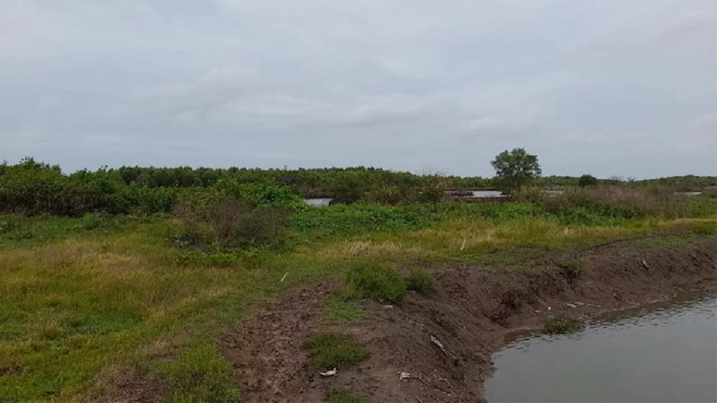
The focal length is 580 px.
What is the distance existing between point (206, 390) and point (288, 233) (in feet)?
43.6

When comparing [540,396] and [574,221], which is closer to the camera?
[540,396]

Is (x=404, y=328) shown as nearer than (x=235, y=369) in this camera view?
No

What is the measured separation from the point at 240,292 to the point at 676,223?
20.5 m

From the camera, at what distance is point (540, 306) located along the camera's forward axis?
14109mm

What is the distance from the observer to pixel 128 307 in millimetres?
10086

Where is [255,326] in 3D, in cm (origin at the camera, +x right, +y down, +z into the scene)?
(-164, 199, 932)

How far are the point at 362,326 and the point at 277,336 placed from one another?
1.35 meters

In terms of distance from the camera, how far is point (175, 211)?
21922 mm

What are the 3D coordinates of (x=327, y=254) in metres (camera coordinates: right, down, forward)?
(-0.83, 1.41, 15.59)

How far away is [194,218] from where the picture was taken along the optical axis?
704 inches

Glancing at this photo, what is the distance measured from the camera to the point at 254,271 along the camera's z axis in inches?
531

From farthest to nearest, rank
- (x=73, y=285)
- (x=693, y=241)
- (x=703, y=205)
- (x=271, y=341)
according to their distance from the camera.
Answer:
(x=703, y=205)
(x=693, y=241)
(x=73, y=285)
(x=271, y=341)

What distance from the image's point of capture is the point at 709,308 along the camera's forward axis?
15.1 m

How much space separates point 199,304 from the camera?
10125mm

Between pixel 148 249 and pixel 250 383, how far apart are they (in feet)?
32.4

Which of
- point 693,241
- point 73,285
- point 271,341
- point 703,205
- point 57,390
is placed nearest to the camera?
point 57,390

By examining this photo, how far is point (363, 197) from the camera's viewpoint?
32625 mm

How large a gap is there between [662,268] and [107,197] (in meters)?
20.7

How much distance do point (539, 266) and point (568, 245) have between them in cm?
377

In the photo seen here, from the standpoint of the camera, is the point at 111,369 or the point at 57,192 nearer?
the point at 111,369

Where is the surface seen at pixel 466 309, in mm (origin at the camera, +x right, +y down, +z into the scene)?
(2318, 2318, 12484)

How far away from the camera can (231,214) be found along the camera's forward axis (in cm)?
1711
